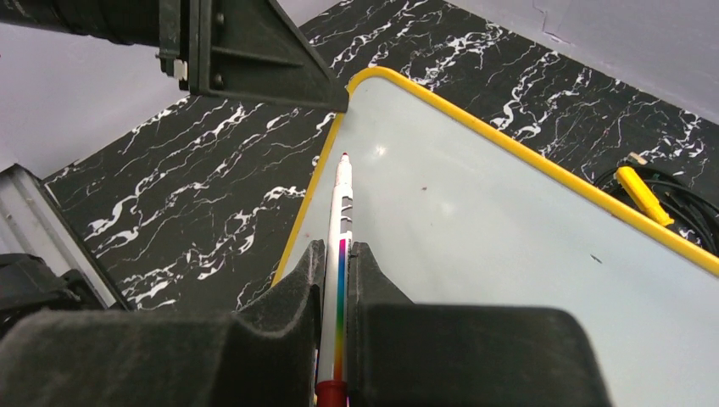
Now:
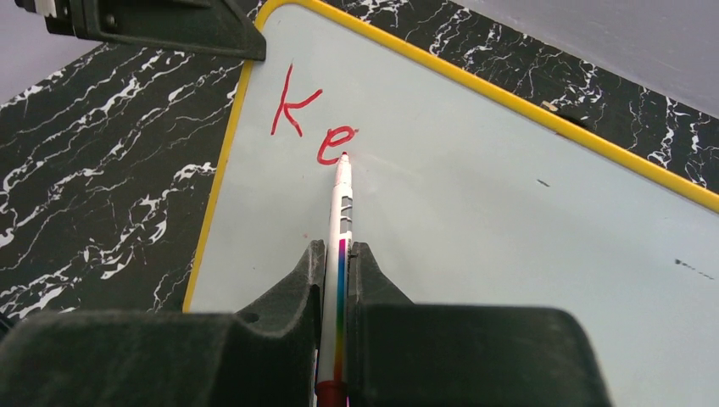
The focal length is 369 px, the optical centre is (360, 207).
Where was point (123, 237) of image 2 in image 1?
[218, 245]
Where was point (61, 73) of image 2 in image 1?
[186, 100]
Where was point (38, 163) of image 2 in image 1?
[161, 174]
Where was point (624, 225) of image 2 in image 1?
[683, 313]
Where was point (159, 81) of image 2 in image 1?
[261, 110]
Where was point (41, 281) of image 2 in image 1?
[153, 273]
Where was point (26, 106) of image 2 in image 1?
[158, 126]
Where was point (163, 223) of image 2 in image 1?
[251, 237]
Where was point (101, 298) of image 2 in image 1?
[196, 295]
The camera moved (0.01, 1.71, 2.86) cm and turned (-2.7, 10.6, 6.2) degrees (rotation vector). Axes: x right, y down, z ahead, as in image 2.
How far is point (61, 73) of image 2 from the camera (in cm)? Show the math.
Match in image 1: (186, 100)
Lens distortion: small
Without the rotation = (186, 100) rotated by (2.7, -10.6, -6.2) degrees = (76, 93)
Parallax in y = 93 - 73 = 20 px
Pixels from centre = 93 - 207 = -114 px
Depth = (focal length · move down - pixels from centre · move ahead) / parallax = (369 · 1.71 - (-114) · 2.86) / 20 = (630.99 - (-326.04)) / 20 = 957.03 / 20 = 47.9 cm
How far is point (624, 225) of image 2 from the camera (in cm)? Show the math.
Match in image 1: (683, 313)
Lens distortion: small
Without the rotation = (683, 313) rotated by (2.7, -10.6, -6.2) degrees = (583, 255)
Parallax in x = 583 - 624 = -41 px
Pixels from centre = 583 - 360 = 223 px
Depth = (focal length · move right - pixels from centre · move ahead) / parallax = (369 · 0.01 - 223 · 2.86) / (-41) = (3.69 - 637.78) / (-41) = -634.09 / (-41) = 15.5 cm
